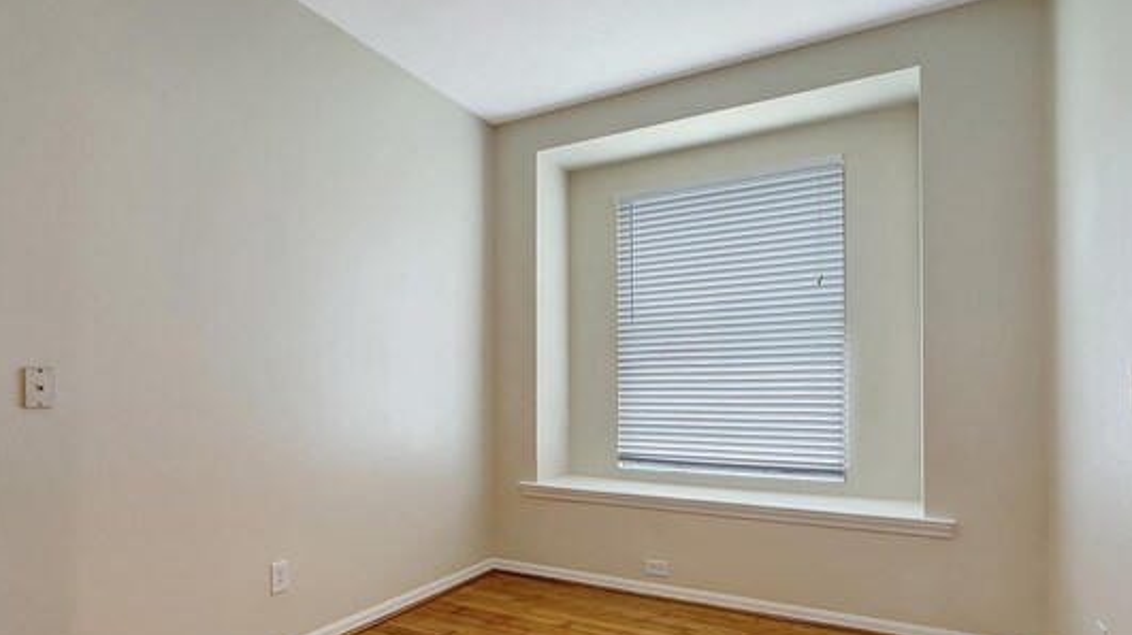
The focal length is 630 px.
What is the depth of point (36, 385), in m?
1.862
